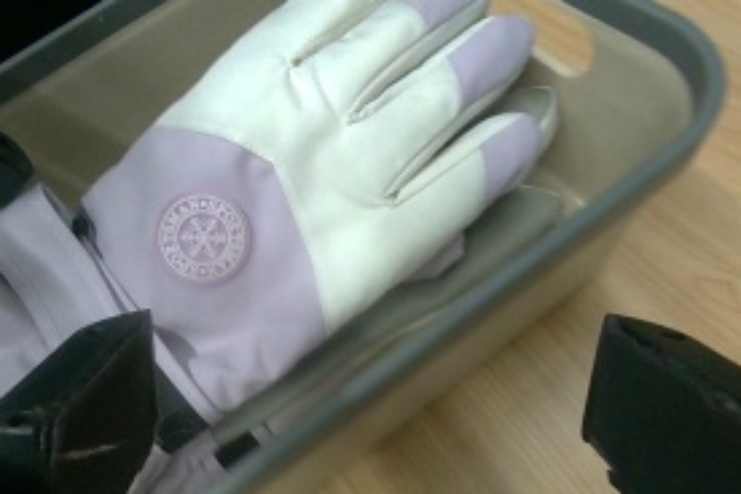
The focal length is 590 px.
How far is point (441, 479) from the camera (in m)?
0.214
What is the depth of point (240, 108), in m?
0.194
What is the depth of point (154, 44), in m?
0.249
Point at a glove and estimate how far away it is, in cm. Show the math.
Pixel: (299, 183)
Edge pixels: (151, 128), (310, 347)
Apparent size = √((310 − 151)² + (347 − 128)²) = 271 px
Real size ≈ 9.2 cm
Depth = focal length × real size ÷ apparent size = 590 × 9.2 ÷ 271 = 20.0 cm
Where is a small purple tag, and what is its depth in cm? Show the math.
Pixel: (205, 232)
Edge pixels: (159, 237), (248, 237)
Apparent size = 248 − 159 = 89 px
Real size ≈ 2.8 cm
Depth = focal length × real size ÷ apparent size = 590 × 2.8 ÷ 89 = 18.6 cm
